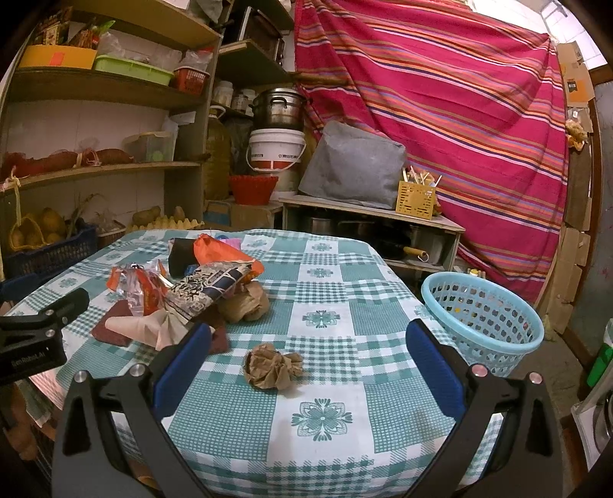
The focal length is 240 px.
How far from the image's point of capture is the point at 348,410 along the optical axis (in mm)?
164

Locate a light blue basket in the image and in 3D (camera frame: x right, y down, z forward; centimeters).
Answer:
[487, 326], at (38.8, 16.2, 38.1)

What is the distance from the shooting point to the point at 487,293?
1.271ft

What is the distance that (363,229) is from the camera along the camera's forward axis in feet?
3.990

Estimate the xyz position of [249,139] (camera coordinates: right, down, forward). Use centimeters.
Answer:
(-30.6, -59.6, 113.0)

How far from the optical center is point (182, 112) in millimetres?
836

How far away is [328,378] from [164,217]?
107.4 cm

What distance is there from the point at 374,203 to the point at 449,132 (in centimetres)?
64.4

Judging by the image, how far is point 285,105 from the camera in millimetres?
1014

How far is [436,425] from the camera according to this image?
0.452 feet

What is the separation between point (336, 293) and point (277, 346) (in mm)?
157

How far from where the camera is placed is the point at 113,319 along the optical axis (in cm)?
16.3

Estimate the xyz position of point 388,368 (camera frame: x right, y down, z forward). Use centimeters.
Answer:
(8.4, 12.2, 21.3)

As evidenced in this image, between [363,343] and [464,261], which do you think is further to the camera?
[464,261]

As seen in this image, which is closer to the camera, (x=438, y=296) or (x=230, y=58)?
(x=438, y=296)

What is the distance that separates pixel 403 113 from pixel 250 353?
4.203 ft

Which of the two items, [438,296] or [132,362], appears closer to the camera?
[132,362]

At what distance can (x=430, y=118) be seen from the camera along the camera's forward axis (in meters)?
0.984
